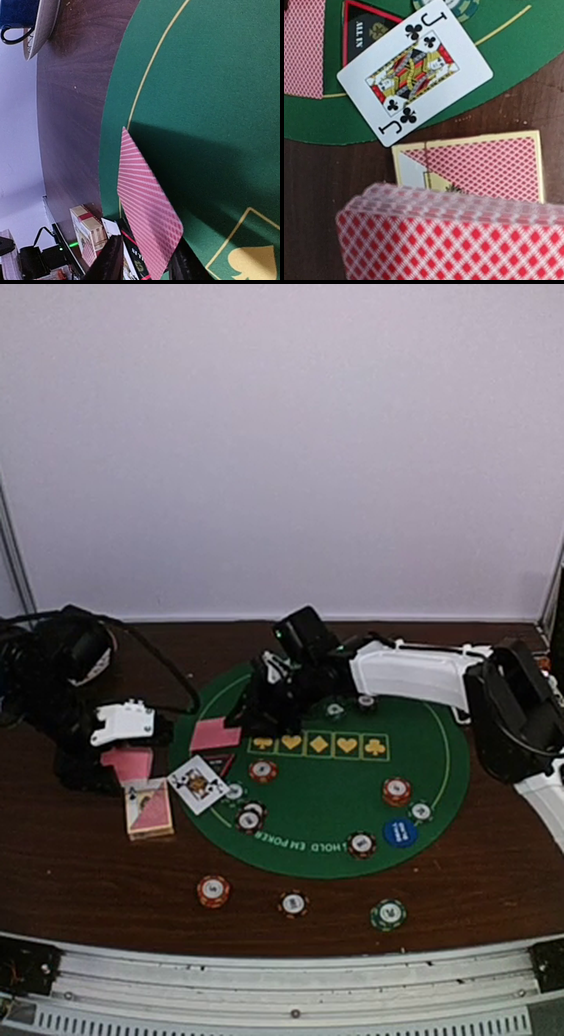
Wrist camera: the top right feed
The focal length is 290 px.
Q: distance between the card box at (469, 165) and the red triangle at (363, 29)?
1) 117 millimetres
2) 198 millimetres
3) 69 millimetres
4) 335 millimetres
1

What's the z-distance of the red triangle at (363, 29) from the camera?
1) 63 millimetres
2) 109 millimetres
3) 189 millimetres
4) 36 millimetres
3

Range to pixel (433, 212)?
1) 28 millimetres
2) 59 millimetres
2

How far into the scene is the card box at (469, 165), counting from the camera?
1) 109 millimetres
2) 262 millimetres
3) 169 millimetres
3

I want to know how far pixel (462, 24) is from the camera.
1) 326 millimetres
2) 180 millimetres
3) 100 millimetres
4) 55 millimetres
2

